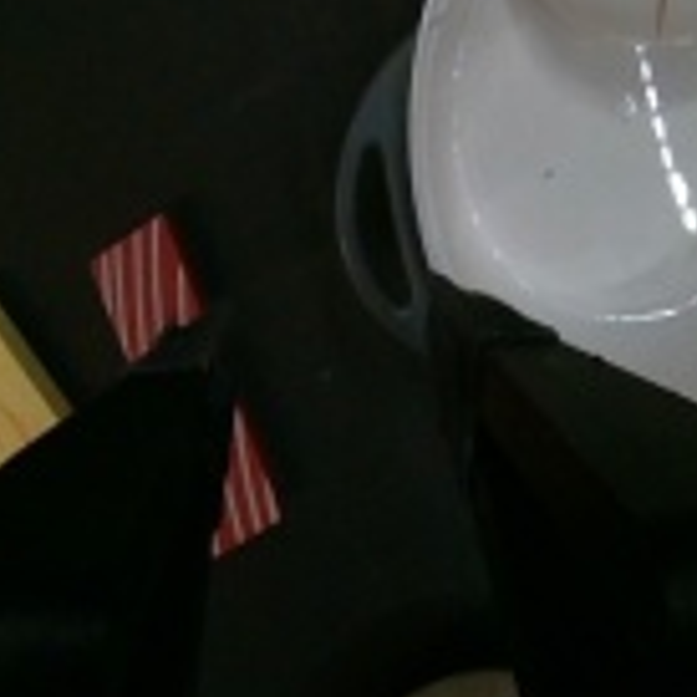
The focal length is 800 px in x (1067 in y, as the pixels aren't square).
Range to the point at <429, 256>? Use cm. about 17.3cm
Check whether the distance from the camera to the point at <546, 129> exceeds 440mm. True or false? false
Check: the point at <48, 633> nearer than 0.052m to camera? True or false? false
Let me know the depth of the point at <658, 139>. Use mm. about 213mm
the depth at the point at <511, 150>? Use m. about 0.215m
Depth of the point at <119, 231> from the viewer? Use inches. about 8.9in
